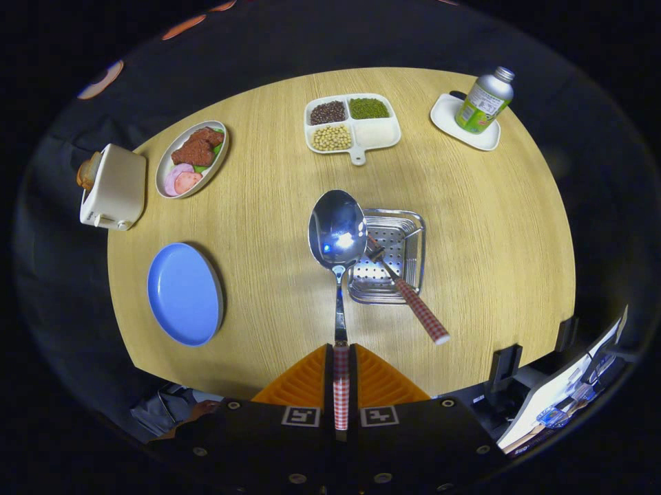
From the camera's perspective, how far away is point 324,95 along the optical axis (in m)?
0.35

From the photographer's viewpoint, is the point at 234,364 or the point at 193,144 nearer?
the point at 234,364

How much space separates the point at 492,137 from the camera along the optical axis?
27.7 cm

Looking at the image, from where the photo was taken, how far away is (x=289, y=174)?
13.17 inches

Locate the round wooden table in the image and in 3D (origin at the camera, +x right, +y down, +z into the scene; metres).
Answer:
[501,227], at (0.253, -0.038, 0.265)

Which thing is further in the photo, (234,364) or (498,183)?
(234,364)

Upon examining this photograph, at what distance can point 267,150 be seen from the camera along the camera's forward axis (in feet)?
1.15

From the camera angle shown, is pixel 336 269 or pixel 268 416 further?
pixel 336 269

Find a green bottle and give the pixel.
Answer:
(484, 101)

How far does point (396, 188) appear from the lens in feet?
0.99

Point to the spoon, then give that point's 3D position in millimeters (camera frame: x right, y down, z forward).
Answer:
(337, 234), at (4, -10, 143)

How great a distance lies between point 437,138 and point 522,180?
172 mm

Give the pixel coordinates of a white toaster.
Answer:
(114,187)

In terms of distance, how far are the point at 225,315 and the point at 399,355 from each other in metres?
0.28

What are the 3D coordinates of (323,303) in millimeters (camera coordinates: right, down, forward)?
(-10, 88, 300)

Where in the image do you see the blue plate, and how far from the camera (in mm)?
(185, 293), 341 mm

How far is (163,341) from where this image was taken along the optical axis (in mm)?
350

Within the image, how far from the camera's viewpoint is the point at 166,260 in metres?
0.35

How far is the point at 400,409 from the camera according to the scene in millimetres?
56

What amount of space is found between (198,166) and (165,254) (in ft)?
0.66

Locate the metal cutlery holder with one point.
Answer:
[408, 227]

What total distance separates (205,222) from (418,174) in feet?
1.18

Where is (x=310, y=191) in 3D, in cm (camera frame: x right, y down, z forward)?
(-3.0, -9.5, 32.4)
